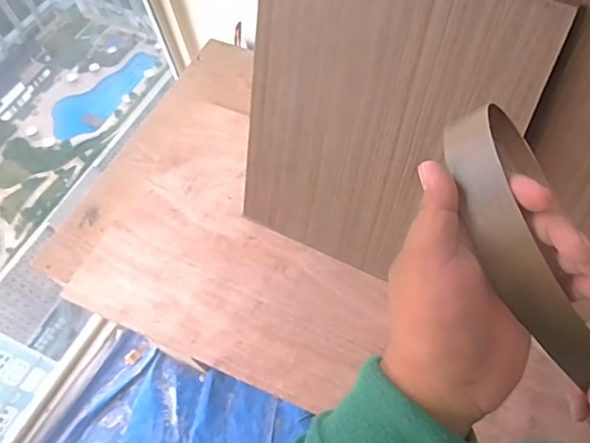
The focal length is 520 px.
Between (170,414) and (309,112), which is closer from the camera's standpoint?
(309,112)

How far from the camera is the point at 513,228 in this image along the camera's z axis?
0.859 feet

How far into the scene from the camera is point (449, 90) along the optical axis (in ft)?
2.078

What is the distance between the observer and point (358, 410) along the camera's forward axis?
0.859ft

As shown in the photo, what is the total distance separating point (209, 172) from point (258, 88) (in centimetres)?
25.7

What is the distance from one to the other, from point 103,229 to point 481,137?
80.2 centimetres

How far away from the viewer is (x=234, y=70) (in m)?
1.099

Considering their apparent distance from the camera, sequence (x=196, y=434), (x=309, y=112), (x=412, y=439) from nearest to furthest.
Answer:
(x=412, y=439) → (x=309, y=112) → (x=196, y=434)

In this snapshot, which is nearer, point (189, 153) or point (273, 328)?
point (273, 328)

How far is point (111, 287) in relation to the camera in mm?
879

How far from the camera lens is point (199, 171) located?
0.990 metres

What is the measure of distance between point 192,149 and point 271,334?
0.402 meters

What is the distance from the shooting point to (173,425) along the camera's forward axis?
1356mm

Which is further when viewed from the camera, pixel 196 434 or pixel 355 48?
pixel 196 434

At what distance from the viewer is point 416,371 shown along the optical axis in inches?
9.89

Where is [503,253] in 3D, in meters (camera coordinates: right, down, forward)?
(0.111, 0.017, 0.267)

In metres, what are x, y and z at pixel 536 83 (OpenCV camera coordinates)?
(0.278, -0.160, 0.576)

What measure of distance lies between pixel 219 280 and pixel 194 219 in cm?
13.1

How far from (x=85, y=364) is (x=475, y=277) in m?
1.377

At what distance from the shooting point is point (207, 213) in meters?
0.944

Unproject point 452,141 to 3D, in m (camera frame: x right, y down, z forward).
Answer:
(0.092, -0.046, 0.295)

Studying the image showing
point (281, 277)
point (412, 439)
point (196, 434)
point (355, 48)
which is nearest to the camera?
point (412, 439)

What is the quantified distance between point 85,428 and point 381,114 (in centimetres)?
114.0
